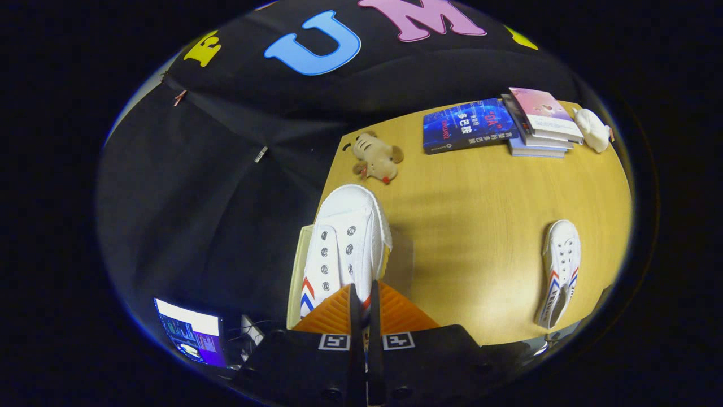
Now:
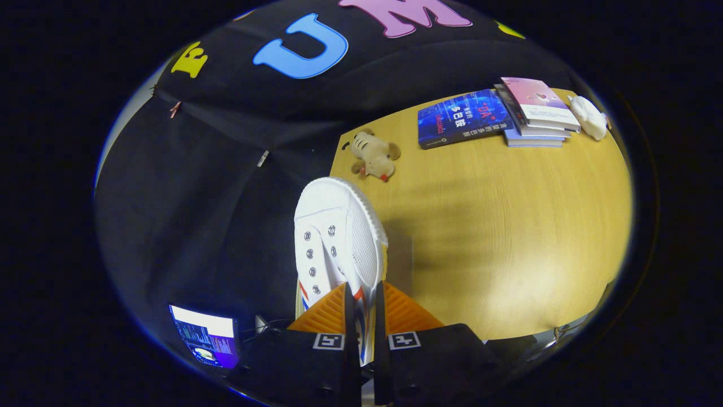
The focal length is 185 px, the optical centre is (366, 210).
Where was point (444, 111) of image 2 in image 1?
[450, 117]
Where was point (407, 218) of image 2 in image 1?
[407, 220]
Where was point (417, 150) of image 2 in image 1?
[420, 155]
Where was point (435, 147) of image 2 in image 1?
[439, 153]
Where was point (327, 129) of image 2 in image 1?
[328, 129]
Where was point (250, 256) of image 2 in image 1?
[241, 253]
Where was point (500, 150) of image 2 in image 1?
[503, 158]
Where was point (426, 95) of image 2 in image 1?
[433, 101]
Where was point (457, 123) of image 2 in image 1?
[463, 130]
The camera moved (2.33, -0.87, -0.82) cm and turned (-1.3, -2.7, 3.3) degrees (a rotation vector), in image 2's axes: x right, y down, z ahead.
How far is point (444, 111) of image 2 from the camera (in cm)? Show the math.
Match in image 1: (450, 117)
Lens distortion: too large to triangulate
Estimated depth ≈ 43.2 cm
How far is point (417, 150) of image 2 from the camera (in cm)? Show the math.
Match in image 1: (420, 155)
Lens distortion: too large to triangulate
Estimated depth ≈ 50.8 cm
